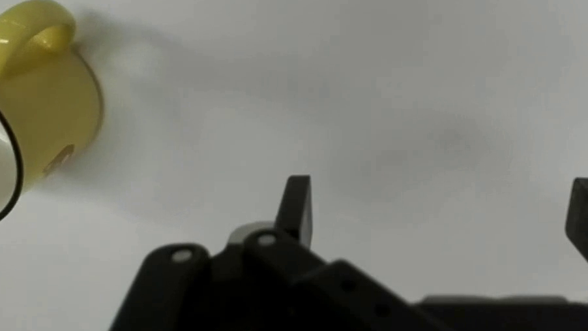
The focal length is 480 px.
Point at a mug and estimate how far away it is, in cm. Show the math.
Location: (18, 104)
Edges: (17, 4), (17, 199)
Size in the image = 199 − 4 = 195 px
Real size ≈ 9.2 cm
Distance from the camera = focal length × real size ÷ size in the image = 480 × 9.2 ÷ 195 = 22.6 cm
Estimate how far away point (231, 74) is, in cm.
29.0
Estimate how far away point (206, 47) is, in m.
0.284
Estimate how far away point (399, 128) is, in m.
0.300
